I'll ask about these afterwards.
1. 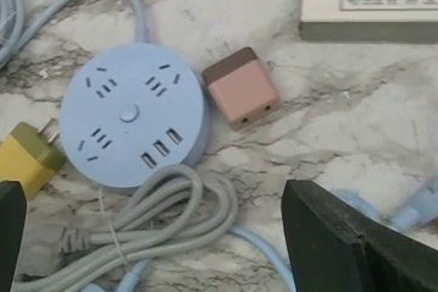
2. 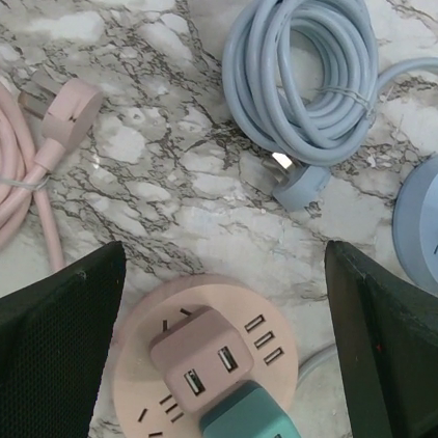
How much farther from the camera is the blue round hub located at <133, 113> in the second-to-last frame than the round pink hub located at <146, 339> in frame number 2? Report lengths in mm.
134 mm
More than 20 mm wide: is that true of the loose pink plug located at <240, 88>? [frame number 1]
Yep
